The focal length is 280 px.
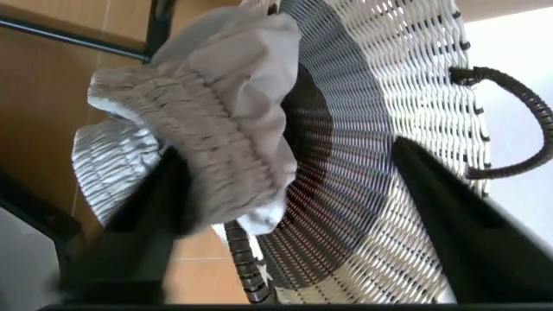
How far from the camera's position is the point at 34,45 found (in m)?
0.45

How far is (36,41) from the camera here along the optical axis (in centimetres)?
44.6

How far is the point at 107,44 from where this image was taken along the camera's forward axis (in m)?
0.48

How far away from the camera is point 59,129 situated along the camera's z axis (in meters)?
0.52

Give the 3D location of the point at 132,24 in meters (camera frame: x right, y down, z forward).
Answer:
(-0.254, -0.237, 0.492)

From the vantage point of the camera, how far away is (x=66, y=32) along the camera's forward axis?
45.3cm

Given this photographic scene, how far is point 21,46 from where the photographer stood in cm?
44.6

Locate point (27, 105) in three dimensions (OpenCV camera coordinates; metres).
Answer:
(-0.438, -0.091, 0.484)

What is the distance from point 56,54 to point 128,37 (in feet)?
0.39

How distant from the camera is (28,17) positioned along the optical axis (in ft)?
1.40

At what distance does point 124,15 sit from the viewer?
18.96 inches

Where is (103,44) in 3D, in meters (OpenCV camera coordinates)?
(-0.301, -0.198, 0.483)

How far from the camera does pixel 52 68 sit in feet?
1.54
